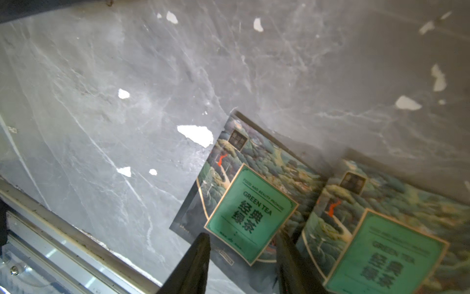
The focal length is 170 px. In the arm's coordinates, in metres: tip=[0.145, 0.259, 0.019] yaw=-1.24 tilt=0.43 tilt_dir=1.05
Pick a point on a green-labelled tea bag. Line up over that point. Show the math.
Green-labelled tea bag: pixel (251, 203)
Spot straight below the gripper: (244, 233)
Gap right in the image ≈ 0.003 m
Gap up in the image ≈ 0.019 m
Image right, in the arm's axes = (cos(yaw), sin(yaw)) = (cos(-1.24), sin(-1.24)) = (0.325, -0.946)
Image up, in the arm's axes = (-sin(yaw), cos(yaw)) = (0.946, 0.325)
Move = gap right · image right + gap up · image up = 0.003 · (0.325, -0.946) + 0.019 · (0.946, 0.325) = (0.019, 0.003) m
Goal = tip + move = (0.145, 0.259) + (0.019, 0.003) = (0.164, 0.262) m
Distance to move = √(0.019² + 0.003²) = 0.019 m
Lined up before moving (within 0.02 m)? 0.019 < 0.02, so yes
